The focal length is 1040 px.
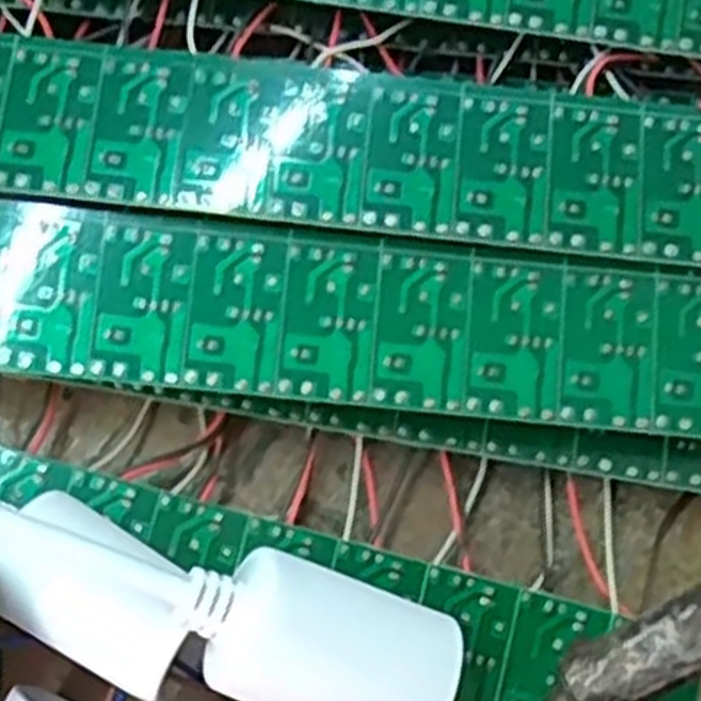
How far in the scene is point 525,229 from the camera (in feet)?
0.76

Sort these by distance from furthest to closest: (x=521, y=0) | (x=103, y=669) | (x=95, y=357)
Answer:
(x=521, y=0)
(x=95, y=357)
(x=103, y=669)

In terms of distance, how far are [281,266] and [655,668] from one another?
112 millimetres

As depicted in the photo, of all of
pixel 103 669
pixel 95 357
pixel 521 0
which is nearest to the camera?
pixel 103 669

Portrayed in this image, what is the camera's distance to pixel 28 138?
9.08 inches

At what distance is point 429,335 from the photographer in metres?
0.23

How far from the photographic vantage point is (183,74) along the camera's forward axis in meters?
0.24

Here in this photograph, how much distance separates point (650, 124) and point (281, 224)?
0.09 m

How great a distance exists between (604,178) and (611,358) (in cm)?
4.0

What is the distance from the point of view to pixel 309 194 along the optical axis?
23.1cm

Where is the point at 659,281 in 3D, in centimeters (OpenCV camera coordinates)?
(6.8, -1.5, 23.5)

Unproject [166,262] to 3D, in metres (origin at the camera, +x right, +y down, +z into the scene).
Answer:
(-0.041, -0.019, 0.229)

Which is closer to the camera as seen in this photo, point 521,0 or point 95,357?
point 95,357

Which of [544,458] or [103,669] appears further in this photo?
[544,458]

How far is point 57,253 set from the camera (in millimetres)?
228

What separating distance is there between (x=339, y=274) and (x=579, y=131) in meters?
0.06

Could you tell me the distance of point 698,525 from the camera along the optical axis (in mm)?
248

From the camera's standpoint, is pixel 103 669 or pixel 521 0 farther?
pixel 521 0

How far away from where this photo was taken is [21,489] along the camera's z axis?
0.743 feet

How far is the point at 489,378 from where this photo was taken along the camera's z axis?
0.748ft

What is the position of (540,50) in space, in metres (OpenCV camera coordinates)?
(0.047, -0.074, 0.265)

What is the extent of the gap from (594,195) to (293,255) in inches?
2.67

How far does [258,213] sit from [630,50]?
0.10 meters
